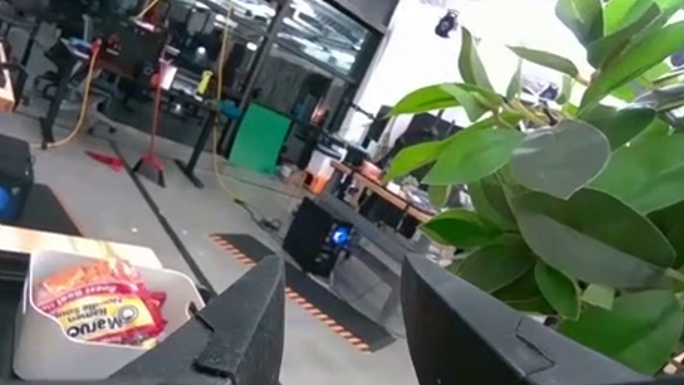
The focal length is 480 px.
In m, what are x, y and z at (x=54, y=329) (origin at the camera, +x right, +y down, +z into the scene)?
(-0.268, 0.127, 0.431)

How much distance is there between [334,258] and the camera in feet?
12.086

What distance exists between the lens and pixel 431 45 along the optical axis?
14.844 feet

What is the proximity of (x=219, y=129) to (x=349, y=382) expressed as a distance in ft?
10.457

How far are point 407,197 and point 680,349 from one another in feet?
11.077

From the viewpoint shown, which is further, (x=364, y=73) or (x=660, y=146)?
(x=364, y=73)

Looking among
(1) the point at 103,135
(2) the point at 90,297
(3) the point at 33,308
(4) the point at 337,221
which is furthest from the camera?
(1) the point at 103,135

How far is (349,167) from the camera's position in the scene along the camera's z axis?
13.079 feet

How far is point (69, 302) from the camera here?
18.84 inches

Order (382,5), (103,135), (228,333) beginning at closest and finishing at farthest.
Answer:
(228,333) → (103,135) → (382,5)

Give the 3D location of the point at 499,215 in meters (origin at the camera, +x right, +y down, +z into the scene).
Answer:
(0.061, 0.009, 0.194)

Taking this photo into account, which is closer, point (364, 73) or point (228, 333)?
point (228, 333)

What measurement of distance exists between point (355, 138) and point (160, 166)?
187.9 cm

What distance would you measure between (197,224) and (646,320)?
3.470 m

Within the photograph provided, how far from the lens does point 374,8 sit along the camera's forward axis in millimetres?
4850

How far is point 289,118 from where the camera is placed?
5094 mm

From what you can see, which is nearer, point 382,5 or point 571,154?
point 571,154

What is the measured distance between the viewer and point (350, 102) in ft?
16.342

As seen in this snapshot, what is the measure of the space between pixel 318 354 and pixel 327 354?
0.210 ft

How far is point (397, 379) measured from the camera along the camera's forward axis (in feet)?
8.729

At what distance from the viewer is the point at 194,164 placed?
462.7 cm

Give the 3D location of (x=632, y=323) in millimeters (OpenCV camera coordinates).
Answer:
(82, 37, 142)

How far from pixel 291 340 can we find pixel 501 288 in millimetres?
2479
